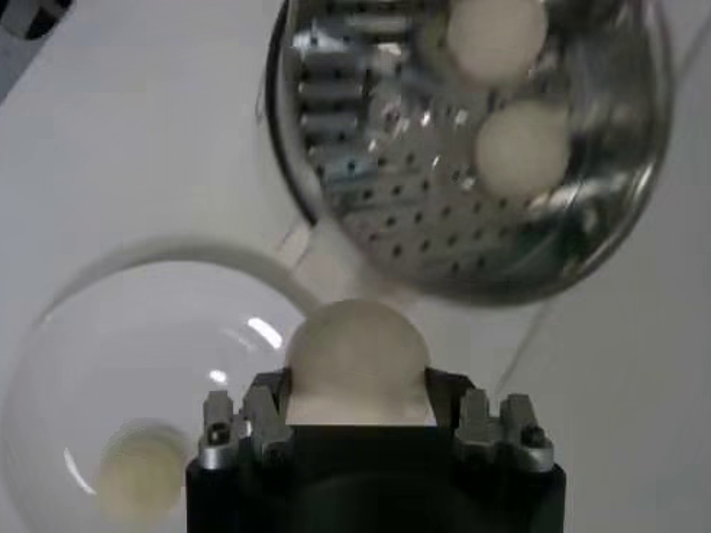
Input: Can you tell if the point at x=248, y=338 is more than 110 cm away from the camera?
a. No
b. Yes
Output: a. No
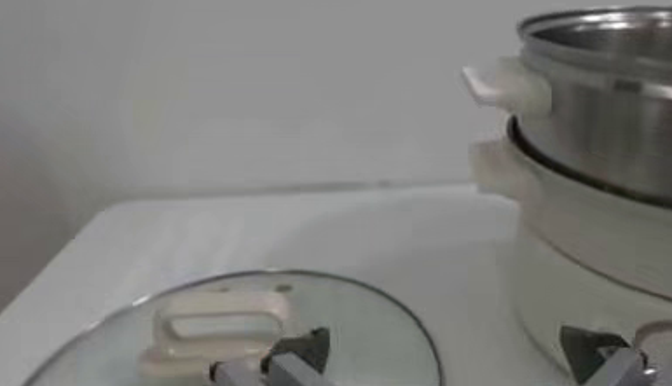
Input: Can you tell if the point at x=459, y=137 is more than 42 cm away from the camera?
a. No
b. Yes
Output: b. Yes
